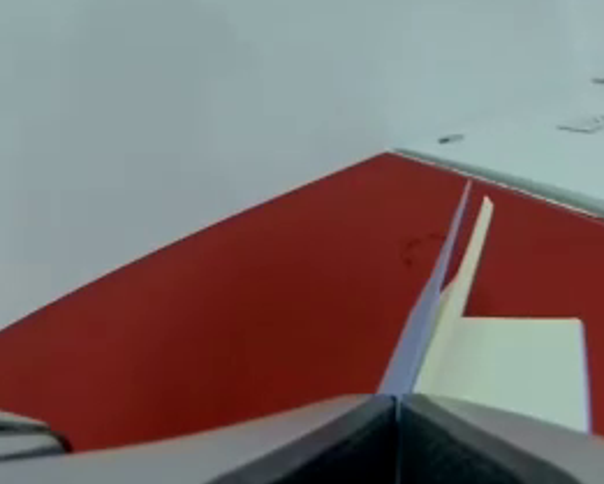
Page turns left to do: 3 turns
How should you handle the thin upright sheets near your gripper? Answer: Gently, without creasing them
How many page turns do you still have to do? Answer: I still have 3 turns to do.
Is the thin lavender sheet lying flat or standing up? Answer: The lavender sheet is standing up at a slant.
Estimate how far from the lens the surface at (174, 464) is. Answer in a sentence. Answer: Looking through the camera, the surface at (174, 464) is about 6.9 cm away.
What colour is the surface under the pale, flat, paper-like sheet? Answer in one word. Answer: Red
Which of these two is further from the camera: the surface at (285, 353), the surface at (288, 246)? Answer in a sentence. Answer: Out of the surface at (285, 353) and the surface at (288, 246), the one further from the camera is the surface at (288, 246).
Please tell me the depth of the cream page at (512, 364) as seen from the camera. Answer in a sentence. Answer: In camera coordinates, the cream page at (512, 364) has a depth of 21.7 cm.
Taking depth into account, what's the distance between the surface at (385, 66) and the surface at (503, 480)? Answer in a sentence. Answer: The distance from the surface at (385, 66) to the surface at (503, 480) is 83.4 cm.
